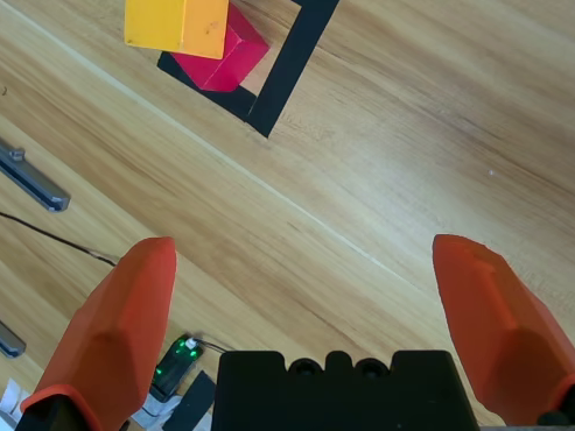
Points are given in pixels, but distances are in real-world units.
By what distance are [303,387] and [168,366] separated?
330mm

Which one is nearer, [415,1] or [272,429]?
[272,429]

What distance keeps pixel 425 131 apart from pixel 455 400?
0.723 ft

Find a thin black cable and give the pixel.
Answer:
(55, 234)

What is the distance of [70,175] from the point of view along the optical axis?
393 millimetres

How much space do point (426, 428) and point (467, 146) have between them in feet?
0.734

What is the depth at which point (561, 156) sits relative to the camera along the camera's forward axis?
0.809ft

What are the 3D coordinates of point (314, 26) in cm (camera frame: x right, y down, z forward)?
(1.7, -11.7, 28.4)

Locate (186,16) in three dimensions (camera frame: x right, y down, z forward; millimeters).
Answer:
(-51, -99, 229)

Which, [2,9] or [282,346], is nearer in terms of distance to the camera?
[282,346]

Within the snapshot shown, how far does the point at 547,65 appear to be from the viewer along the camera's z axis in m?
0.240

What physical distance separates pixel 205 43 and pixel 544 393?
8.83 inches

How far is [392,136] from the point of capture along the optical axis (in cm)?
28.0

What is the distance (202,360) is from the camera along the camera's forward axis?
0.379m

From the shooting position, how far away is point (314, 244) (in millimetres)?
316

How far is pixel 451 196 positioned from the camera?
0.898 ft

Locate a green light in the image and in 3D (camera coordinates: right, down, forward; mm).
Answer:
[184, 362], at (-84, 121, 370)

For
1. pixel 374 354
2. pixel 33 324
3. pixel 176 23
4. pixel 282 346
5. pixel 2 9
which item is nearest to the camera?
pixel 176 23

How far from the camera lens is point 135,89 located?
0.346 m
